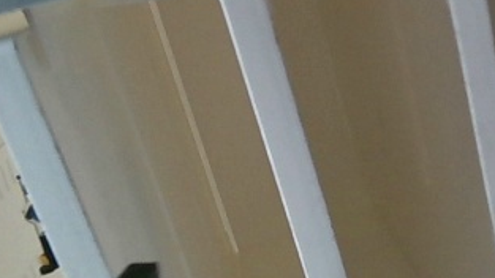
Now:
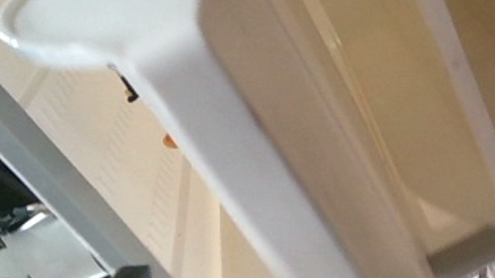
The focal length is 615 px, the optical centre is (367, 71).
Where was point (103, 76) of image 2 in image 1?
[13, 231]
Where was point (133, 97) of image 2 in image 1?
[47, 266]
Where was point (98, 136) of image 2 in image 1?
out of view
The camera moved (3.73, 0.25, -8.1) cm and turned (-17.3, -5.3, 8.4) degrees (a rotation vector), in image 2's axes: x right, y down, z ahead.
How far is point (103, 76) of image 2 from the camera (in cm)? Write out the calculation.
Match in image 1: (13, 231)
Lens distortion: small
Without the rotation = (13, 231) rotated by (17.3, 5.3, -8.4) degrees = (109, 81)
Shift in x = 109 − 103 = 6 px, too small to triangulate
Estimated depth ≈ 36.4 cm
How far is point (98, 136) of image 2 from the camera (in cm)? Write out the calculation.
Match in image 1: out of view, so can't triangulate
Estimated depth ≈ 33.5 cm
